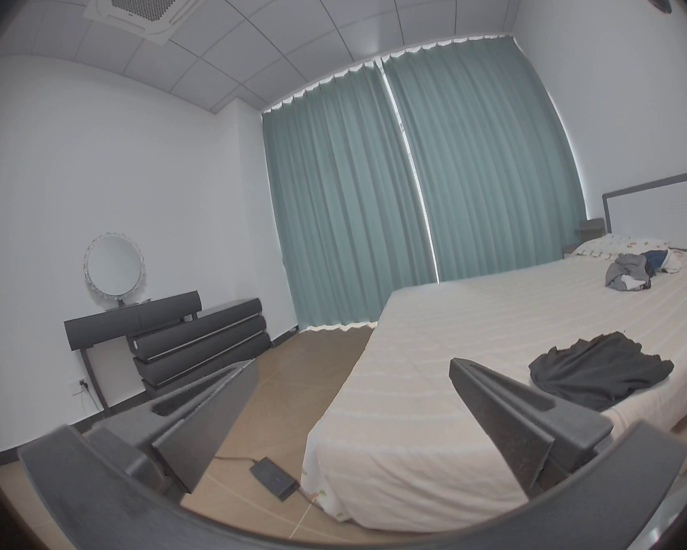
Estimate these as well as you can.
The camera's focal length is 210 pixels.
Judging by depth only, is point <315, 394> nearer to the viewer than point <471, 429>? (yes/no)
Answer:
no
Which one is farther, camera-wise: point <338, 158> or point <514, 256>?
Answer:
point <338, 158>
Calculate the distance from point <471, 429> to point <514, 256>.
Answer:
6.2 feet
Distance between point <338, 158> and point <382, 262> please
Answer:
3.9 feet
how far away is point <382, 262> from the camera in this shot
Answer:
6.6 feet
